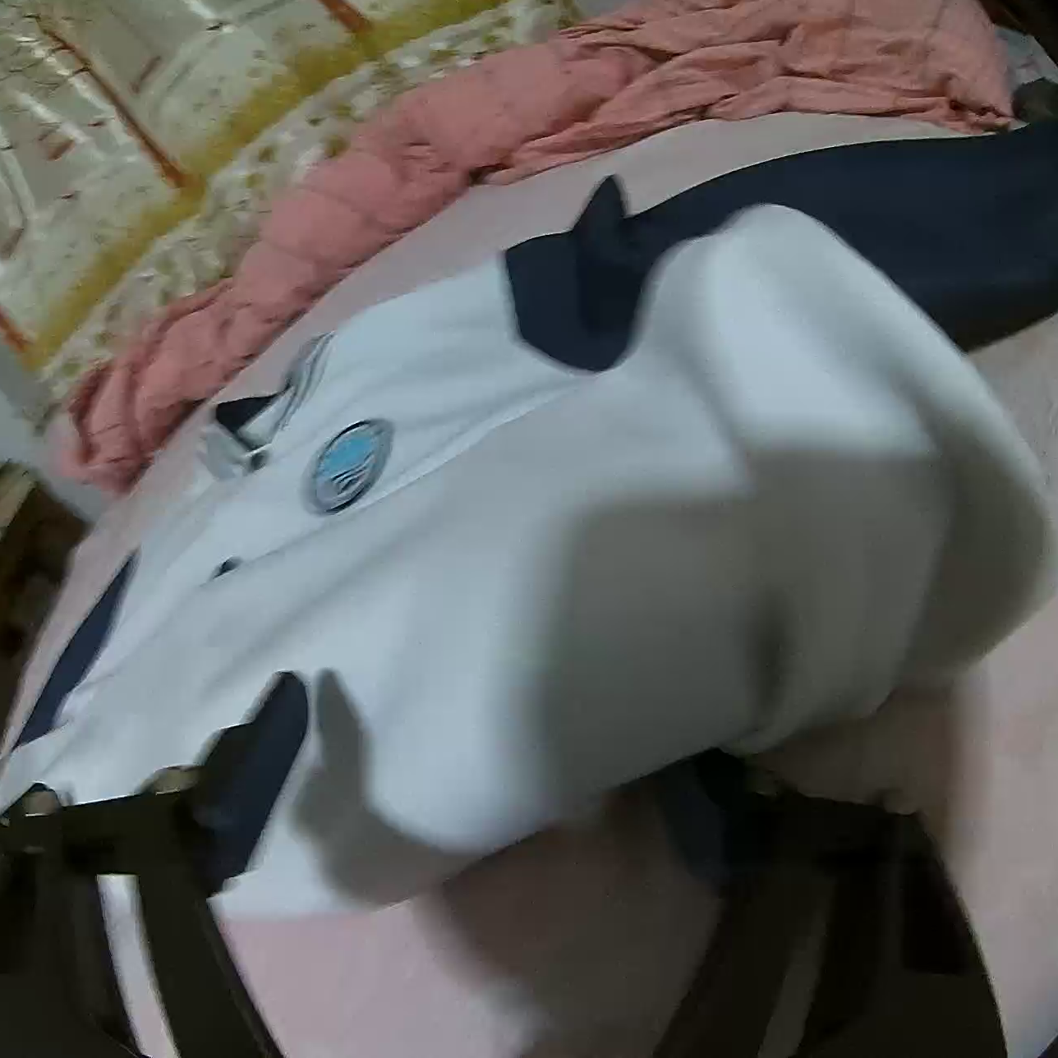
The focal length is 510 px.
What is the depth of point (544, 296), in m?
0.258
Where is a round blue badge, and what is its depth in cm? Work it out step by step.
Pixel: (347, 466)
Edge pixels: (312, 502), (390, 423)
Apparent size = sqrt((390 - 312)^2 + (502 - 423)^2) = 111 px
True size ≈ 6.0 cm
Distance from the camera = focal length * true size / apparent size = 510 * 6.0 / 111 = 27.6 cm
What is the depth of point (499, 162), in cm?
55.5
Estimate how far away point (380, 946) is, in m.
0.095
